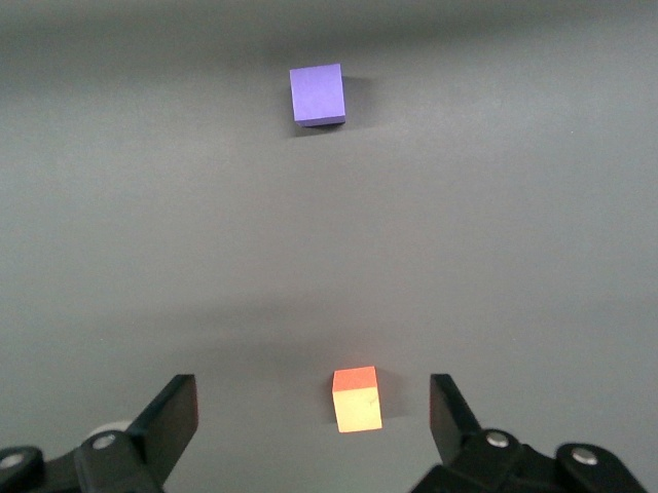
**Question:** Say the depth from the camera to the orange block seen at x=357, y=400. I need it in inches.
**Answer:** roughly 21.3 inches

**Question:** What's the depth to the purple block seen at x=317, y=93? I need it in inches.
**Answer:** roughly 18.8 inches

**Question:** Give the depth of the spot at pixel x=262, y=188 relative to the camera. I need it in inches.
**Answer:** roughly 21.8 inches

